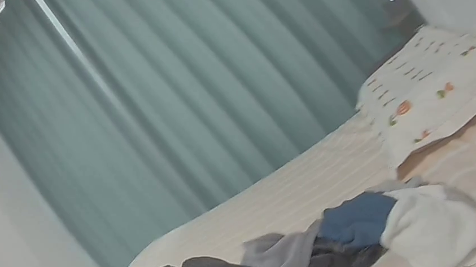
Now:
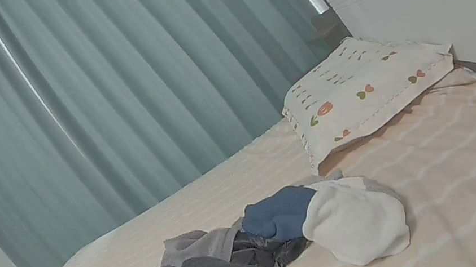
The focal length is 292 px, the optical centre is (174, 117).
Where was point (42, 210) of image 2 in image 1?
[115, 202]
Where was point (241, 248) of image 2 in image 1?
[319, 253]
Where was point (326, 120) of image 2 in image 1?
[405, 120]
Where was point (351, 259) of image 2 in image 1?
out of view
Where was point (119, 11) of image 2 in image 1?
[186, 8]
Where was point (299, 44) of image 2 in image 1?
[371, 32]
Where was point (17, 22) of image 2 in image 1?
[85, 24]
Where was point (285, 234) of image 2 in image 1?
[363, 240]
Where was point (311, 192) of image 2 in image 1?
[391, 200]
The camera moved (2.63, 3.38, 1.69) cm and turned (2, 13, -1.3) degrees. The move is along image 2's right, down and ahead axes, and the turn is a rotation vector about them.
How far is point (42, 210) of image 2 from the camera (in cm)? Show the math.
In image 1: (115, 202)
Lens distortion: too large to triangulate
Depth ≈ 224.1 cm
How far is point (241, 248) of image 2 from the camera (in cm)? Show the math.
In image 1: (319, 253)
Lens distortion: too large to triangulate
Depth ≈ 49.9 cm
